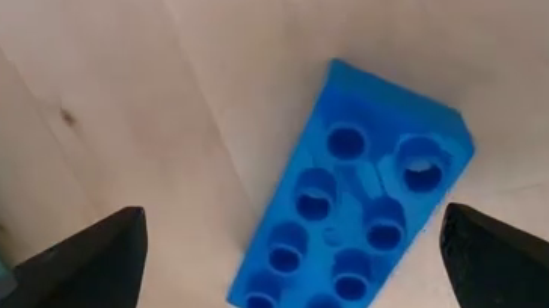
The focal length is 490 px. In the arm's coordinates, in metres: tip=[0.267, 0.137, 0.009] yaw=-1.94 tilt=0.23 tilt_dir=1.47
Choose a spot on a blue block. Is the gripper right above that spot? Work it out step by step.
Blue block: pixel (350, 206)
Where the gripper would land: (309, 208)
Offset right in the picture ~ 0.009 m
Offset up in the picture ~ 0.000 m
Picture right, in the arm's axes = (cos(yaw), sin(yaw)) = (cos(-1.94), sin(-1.94)) = (-0.361, -0.933)
Picture up, in the arm's axes = (-sin(yaw), cos(yaw)) = (0.933, -0.361)
Move = offset right * picture right + offset up * picture up = 0.009 * (-0.361, -0.933) + 0.000 * (0.933, -0.361) = (-0.003, -0.008) m
Goal = tip + move = (0.267, 0.137) + (-0.003, -0.008) = (0.264, 0.129) m
Distance to move = sqrt((-0.003)**2 + (-0.008)**2) = 0.009 m
Lined up (within 0.02 m)? 0.009 < 0.02, so yes
